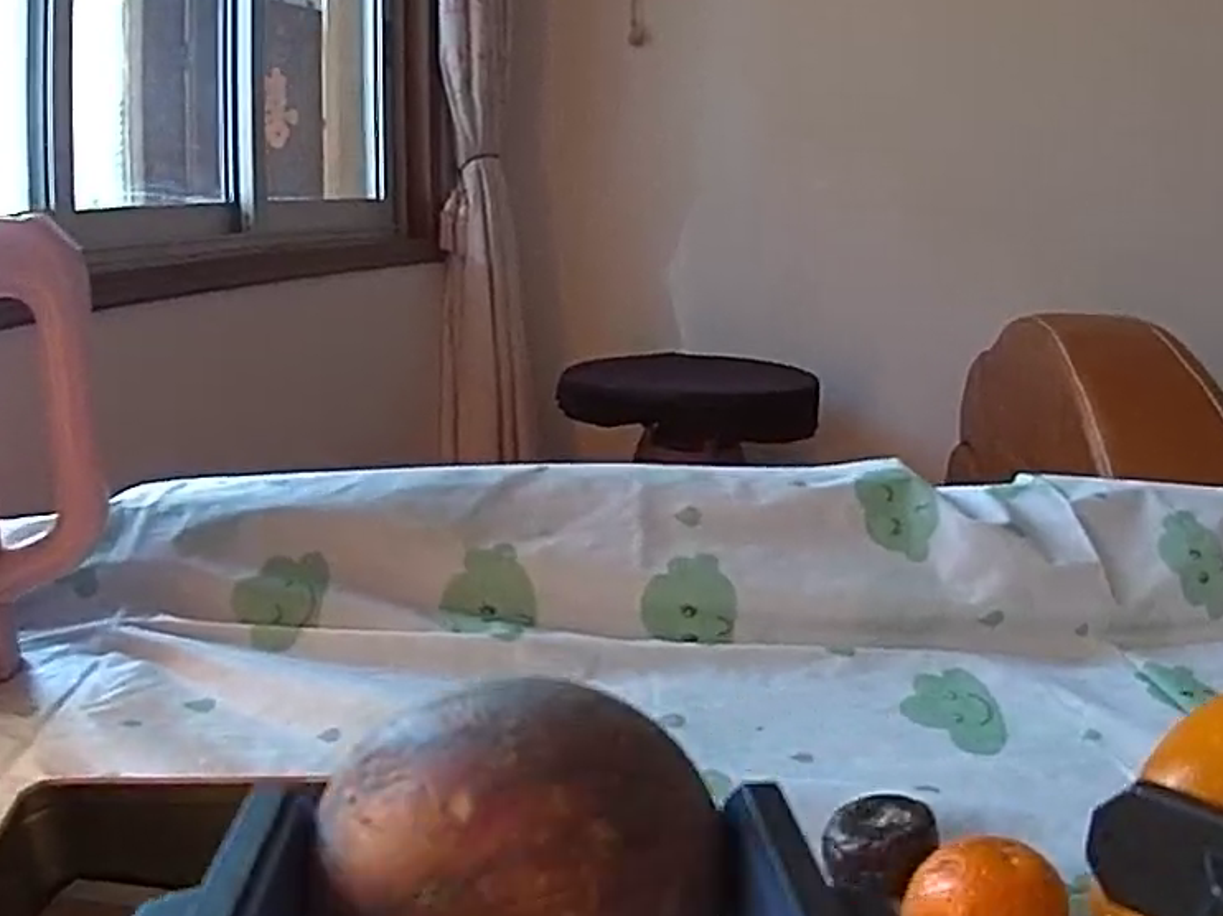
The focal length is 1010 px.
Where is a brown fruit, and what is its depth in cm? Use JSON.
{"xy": [521, 855], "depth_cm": 9.8}
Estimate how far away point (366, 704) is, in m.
0.397
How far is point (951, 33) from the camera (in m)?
2.127
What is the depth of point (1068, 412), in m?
1.352
